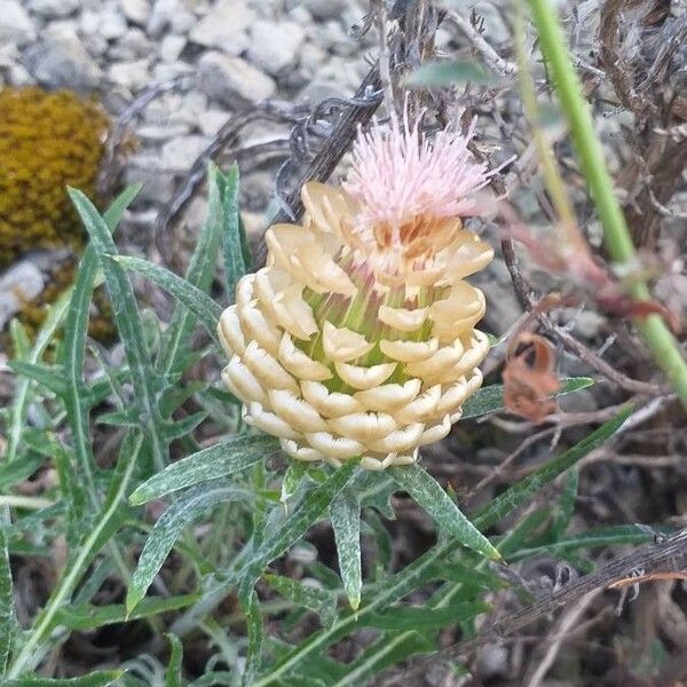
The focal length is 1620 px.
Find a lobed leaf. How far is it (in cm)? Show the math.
Position in the image: (79, 347)
Opposite edges: (93, 507), (125, 189)
Span in pixels = √((125 − 93)² + (507 − 189)²) = 320 px
Physical span ≈ 5.3 cm
Distance from the camera = focal length × physical span ÷ span in pixels = 1620 × 5.3 ÷ 320 = 26.8 cm
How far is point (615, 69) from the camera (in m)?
0.25
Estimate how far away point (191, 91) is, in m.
0.39
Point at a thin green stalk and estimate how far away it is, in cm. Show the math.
Position in the image: (69, 581)
Opposite edges: (14, 677), (140, 439)
Span in pixels = √((140 − 14)² + (677 − 439)²) = 269 px
Physical span ≈ 4.3 cm
Distance from the camera = focal length × physical span ÷ span in pixels = 1620 × 4.3 ÷ 269 = 25.9 cm
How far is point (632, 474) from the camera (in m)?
0.35
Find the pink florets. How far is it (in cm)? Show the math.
Position in the image: (413, 174)
Opposite edges: (349, 173), (488, 176)
Span in pixels = √((488 − 349)² + (176 − 173)²) = 139 px
Physical span ≈ 1.8 cm
Distance from the camera = focal length × physical span ÷ span in pixels = 1620 × 1.8 ÷ 139 = 21.0 cm
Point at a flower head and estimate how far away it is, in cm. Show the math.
Position in the image: (366, 307)
Opposite edges: (305, 458), (442, 132)
Span in pixels = √((442 − 305)² + (458 − 132)²) = 354 px
Physical span ≈ 4.7 cm
Distance from the camera = focal length × physical span ÷ span in pixels = 1620 × 4.7 ÷ 354 = 21.5 cm
